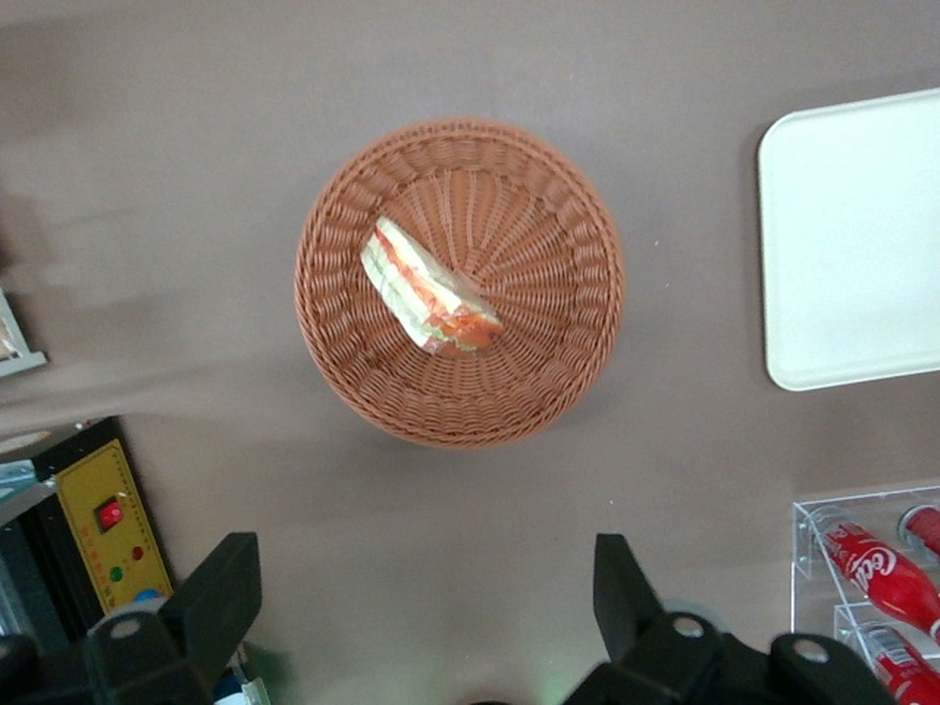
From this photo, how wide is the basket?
11.5 inches
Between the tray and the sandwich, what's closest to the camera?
the sandwich
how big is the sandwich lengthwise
5.7 inches
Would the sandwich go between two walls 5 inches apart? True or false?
true
